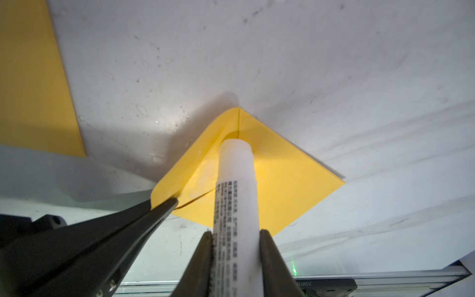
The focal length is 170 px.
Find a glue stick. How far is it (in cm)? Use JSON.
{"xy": [236, 185], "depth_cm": 9.0}
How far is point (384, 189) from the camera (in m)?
0.15
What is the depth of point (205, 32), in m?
0.08
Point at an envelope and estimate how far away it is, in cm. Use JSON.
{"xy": [287, 180], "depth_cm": 13.7}
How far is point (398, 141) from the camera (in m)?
0.12
